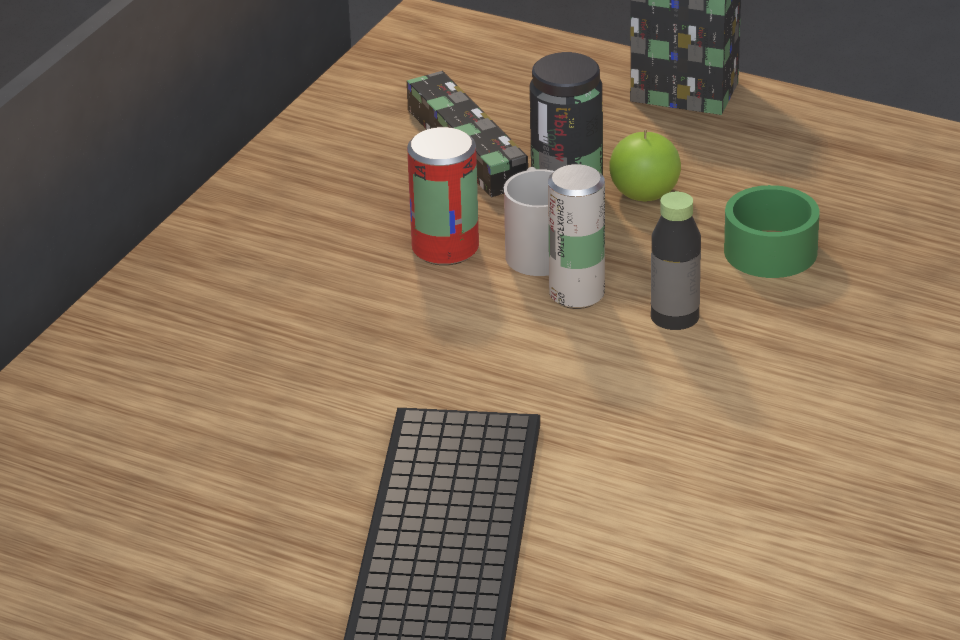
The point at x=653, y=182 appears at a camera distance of 287 cm.
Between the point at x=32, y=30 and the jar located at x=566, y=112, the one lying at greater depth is the point at x=32, y=30.
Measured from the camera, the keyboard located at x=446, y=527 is 247 cm away.
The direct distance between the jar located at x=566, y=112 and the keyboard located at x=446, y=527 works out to 53 cm.
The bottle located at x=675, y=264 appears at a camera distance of 268 cm.
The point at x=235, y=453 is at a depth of 259 cm.
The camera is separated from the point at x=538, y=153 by 286 cm.
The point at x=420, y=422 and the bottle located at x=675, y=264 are 29 cm apart.
